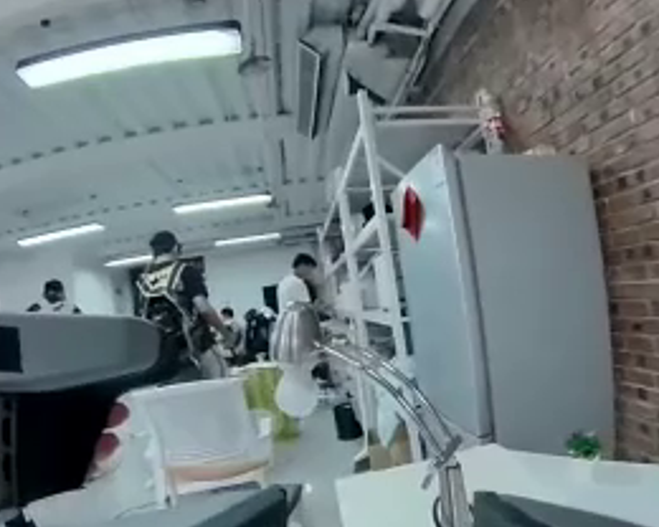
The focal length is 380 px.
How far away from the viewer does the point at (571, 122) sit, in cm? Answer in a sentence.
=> In camera coordinates, the point at (571, 122) has a depth of 125.0 centimetres.
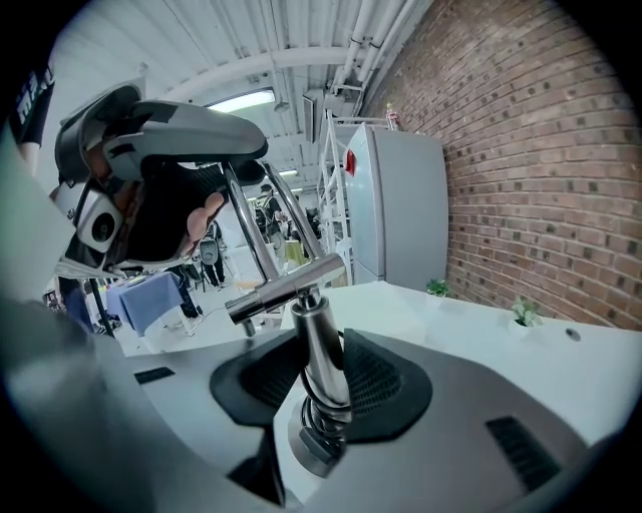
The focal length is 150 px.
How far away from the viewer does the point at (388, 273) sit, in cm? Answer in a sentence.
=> In camera coordinates, the point at (388, 273) has a depth of 84.7 centimetres.
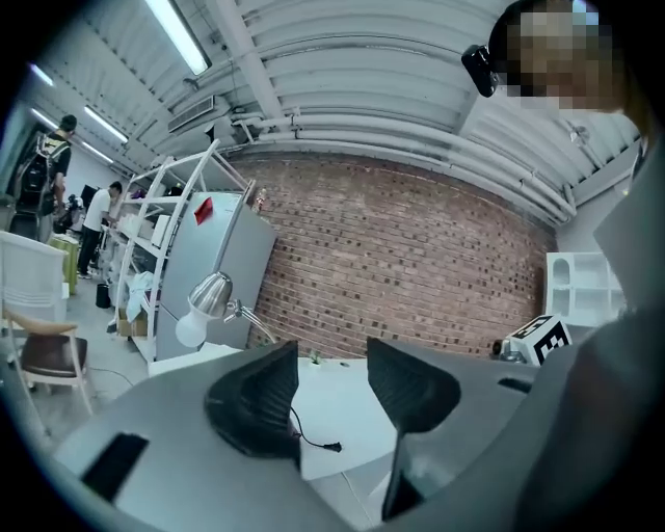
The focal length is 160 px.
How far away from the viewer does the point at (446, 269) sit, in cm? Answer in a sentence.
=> In camera coordinates, the point at (446, 269) has a depth of 116.7 centimetres.
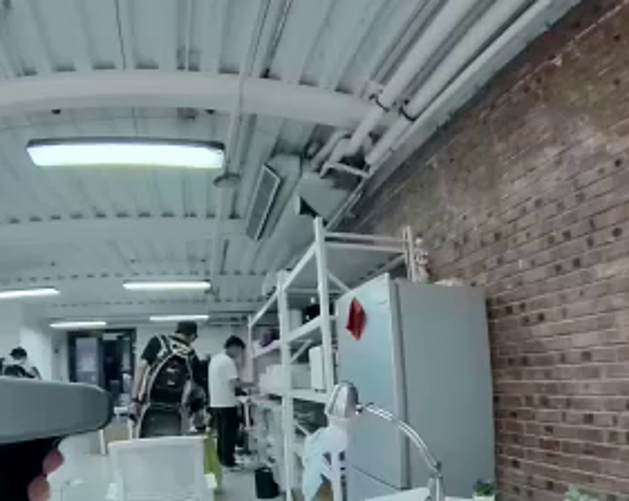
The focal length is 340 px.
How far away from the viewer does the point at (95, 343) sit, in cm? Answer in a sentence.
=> In camera coordinates, the point at (95, 343) has a depth of 426.5 centimetres.
